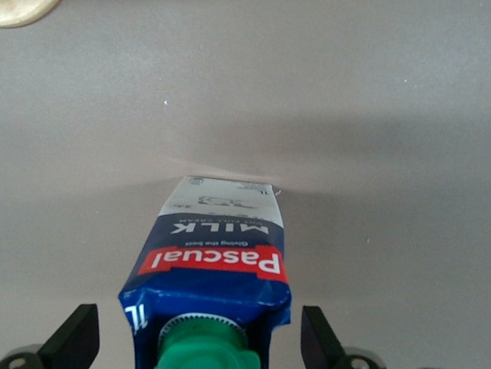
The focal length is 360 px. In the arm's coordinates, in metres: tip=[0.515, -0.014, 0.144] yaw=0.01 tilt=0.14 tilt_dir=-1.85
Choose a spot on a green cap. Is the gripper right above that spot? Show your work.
Green cap: at (205, 368)
Where the gripper would land: (199, 327)
Offset right in the picture ~ 0.007 m
Offset up in the picture ~ 0.014 m, after correcting for the viewing angle (in raw pixels, the point is below the landing spot)
Picture right, in the arm's axes = (cos(yaw), sin(yaw)) = (cos(0.01), sin(0.01)) = (1.000, 0.010)
Picture up, in the arm's axes = (-sin(yaw), cos(yaw)) = (-0.010, 1.000)
Move = offset right * picture right + offset up * picture up = 0.007 * (1.000, 0.010) + 0.014 * (-0.010, 1.000) = (0.007, 0.014) m
Goal = tip + move = (0.515, -0.014) + (0.007, 0.014) = (0.522, 0.000) m
Distance to move = sqrt(0.007**2 + 0.014**2) = 0.016 m
Lined up (within 0.02 m)? 0.016 < 0.02, so yes
